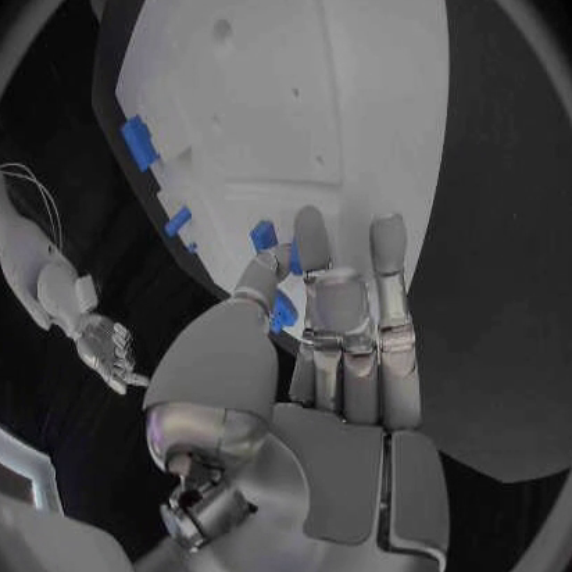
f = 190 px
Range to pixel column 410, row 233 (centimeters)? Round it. 9
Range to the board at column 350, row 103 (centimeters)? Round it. 7
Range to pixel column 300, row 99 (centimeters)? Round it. 7
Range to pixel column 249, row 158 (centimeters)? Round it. 12
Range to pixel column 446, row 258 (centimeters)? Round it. 9
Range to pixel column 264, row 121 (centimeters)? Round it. 9
